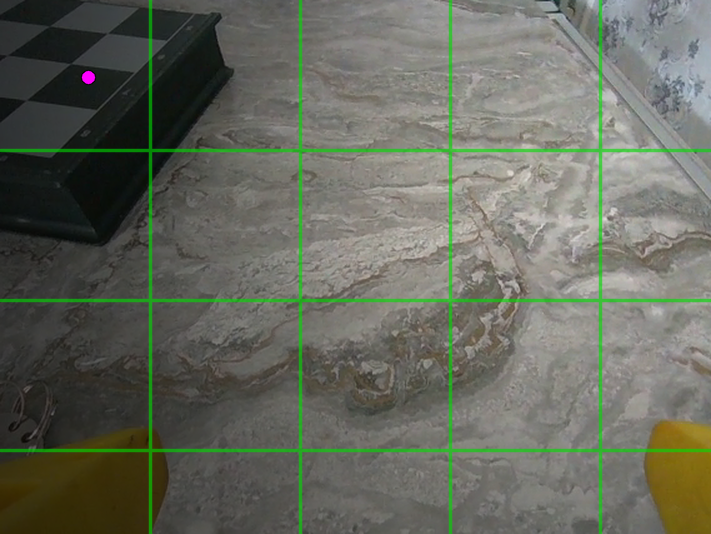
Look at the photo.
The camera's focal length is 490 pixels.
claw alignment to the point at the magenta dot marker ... left by 17.8 cm, up by 5.1 cm
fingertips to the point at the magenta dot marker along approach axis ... 22.5 cm
